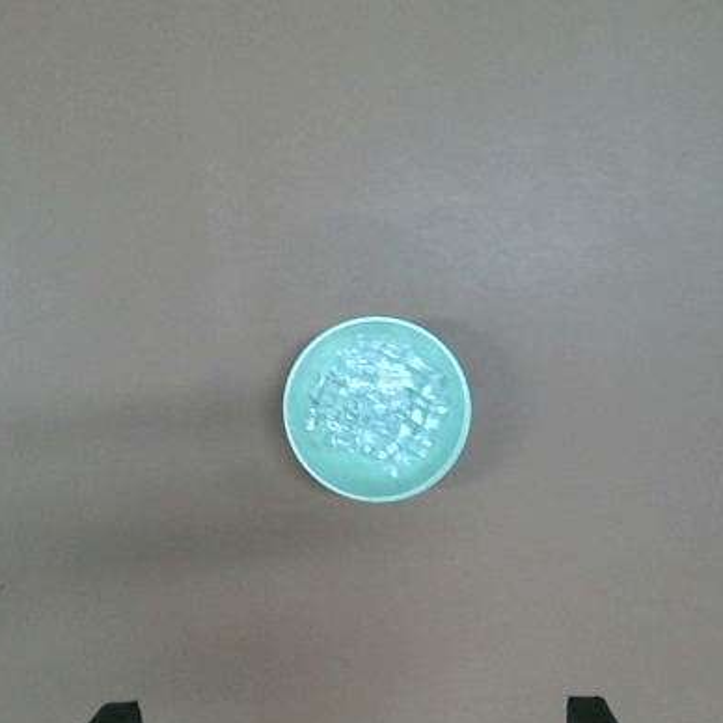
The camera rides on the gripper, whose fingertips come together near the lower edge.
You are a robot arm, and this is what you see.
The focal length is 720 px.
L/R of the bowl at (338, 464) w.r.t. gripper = Left.
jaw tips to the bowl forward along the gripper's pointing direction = 39 centimeters.
